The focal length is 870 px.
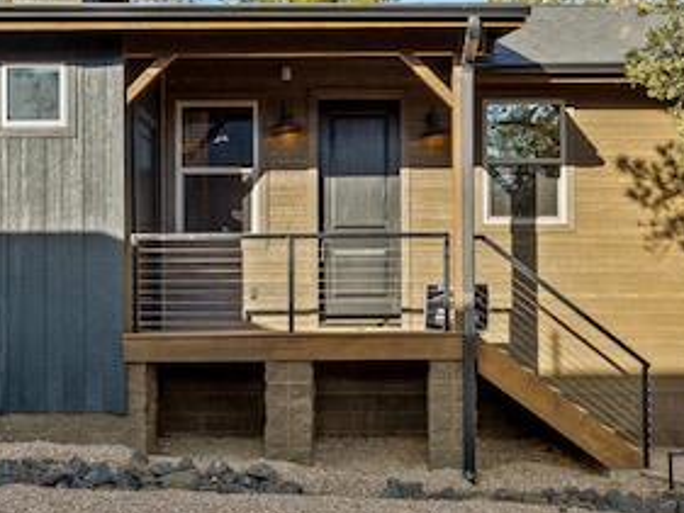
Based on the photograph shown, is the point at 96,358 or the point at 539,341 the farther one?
the point at 539,341

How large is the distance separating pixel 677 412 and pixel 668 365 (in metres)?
0.52

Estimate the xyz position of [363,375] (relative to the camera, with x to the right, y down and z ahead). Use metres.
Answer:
(0.24, 1.27, 9.15)

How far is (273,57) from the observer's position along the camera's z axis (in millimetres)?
8051

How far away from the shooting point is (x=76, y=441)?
7.75 m

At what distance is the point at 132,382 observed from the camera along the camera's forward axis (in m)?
7.83

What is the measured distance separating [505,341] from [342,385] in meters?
1.82

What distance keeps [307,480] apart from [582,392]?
12.4ft

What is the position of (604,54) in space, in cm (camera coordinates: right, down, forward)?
(289, -220, 965)

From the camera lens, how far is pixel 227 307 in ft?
31.0

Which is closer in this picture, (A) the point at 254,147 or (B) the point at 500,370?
(B) the point at 500,370

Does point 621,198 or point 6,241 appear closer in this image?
point 6,241

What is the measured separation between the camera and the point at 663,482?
737 centimetres

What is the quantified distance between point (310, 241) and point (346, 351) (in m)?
2.03

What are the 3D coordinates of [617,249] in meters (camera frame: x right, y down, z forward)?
(3.03, -0.07, 9.54)

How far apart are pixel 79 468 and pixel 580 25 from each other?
7875mm

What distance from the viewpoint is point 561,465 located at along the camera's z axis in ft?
27.2

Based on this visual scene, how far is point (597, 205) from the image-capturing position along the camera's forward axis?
9548 mm

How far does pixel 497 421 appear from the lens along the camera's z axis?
9297mm

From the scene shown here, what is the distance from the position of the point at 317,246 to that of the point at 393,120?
163cm

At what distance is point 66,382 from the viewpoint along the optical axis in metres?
7.84
